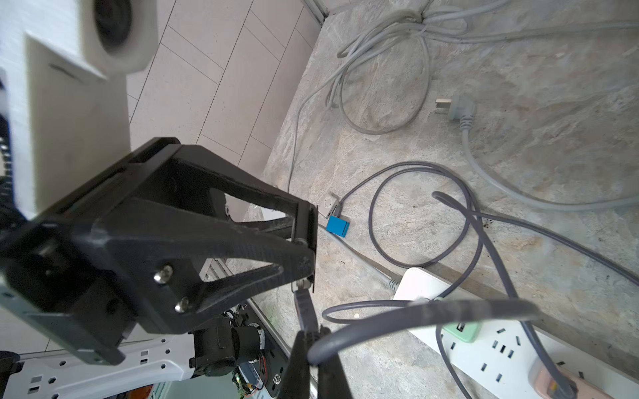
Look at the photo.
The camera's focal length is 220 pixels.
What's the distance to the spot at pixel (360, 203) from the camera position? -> Roughly 41.0 cm from the viewpoint.
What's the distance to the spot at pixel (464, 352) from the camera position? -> Roughly 24.6 cm from the viewpoint.
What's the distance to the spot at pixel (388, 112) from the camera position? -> Roughly 41.6 cm from the viewpoint.
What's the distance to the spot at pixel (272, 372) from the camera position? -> Roughly 43.7 cm from the viewpoint.
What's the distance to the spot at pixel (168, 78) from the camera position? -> Roughly 50.3 cm from the viewpoint.
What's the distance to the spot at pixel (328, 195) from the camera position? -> Roughly 46.5 cm from the viewpoint.
